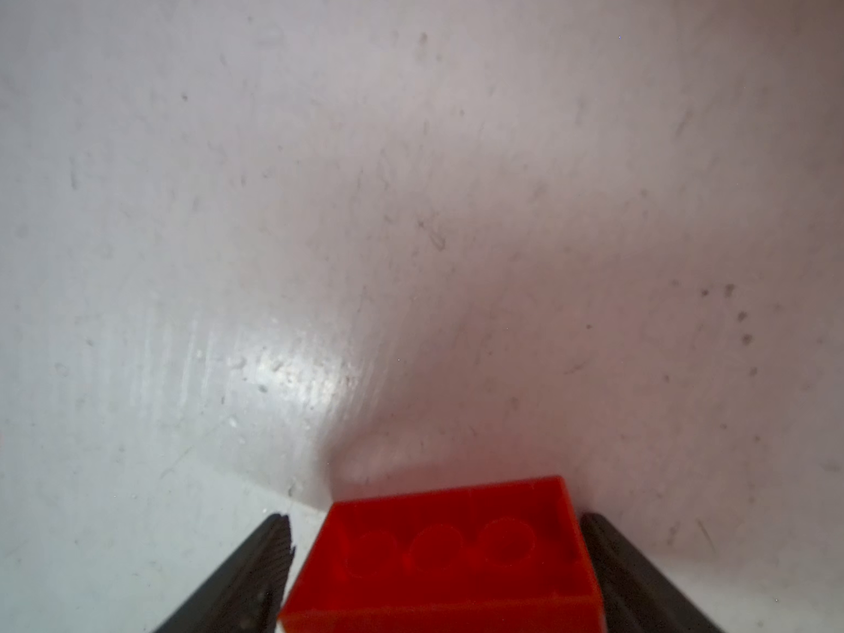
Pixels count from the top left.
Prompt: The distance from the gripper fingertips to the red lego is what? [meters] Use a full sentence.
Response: The gap from the gripper tips to the red lego is around 0.019 metres.

